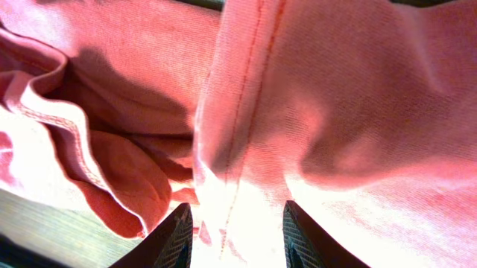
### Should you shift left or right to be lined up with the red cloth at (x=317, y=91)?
Right

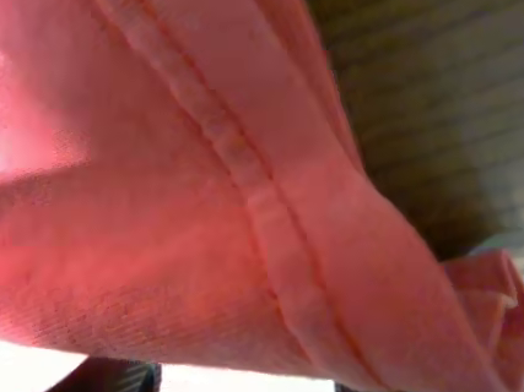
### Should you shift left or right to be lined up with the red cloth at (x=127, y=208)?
Left

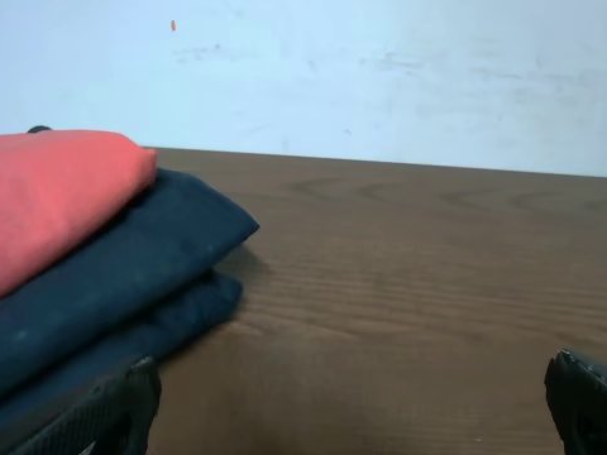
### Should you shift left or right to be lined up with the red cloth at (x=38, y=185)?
Left

